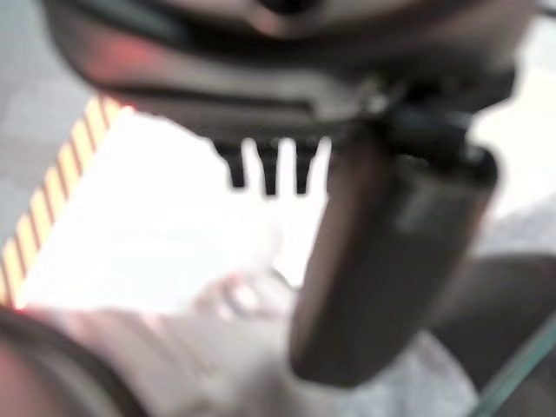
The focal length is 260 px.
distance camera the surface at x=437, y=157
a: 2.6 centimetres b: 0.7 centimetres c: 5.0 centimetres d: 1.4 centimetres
c
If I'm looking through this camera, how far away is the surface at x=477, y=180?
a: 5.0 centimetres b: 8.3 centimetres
a
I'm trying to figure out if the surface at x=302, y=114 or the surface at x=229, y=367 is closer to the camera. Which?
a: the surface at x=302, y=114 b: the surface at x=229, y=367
a
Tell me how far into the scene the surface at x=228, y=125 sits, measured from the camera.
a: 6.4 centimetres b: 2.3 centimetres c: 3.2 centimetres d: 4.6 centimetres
a
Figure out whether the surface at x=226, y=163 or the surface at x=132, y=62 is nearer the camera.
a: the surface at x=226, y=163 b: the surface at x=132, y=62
b
